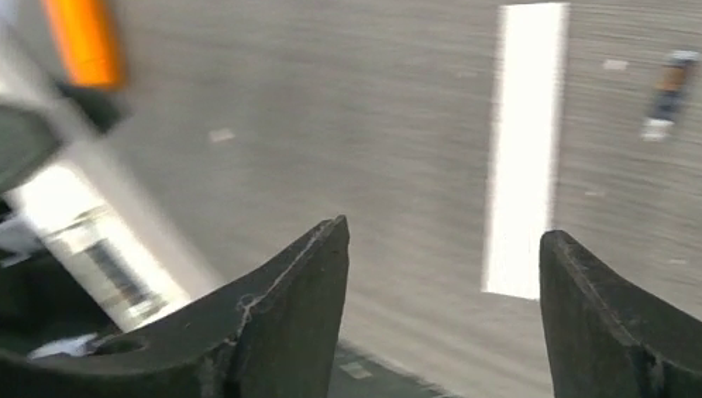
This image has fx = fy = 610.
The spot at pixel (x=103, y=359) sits 7 centimeters from the camera.
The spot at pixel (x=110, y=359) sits 7 centimeters from the camera.
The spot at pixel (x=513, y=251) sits 31 centimeters from the camera.
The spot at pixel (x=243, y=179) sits 44 centimeters from the camera.
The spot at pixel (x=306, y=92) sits 40 centimeters from the camera.
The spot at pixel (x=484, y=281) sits 32 centimeters from the camera.
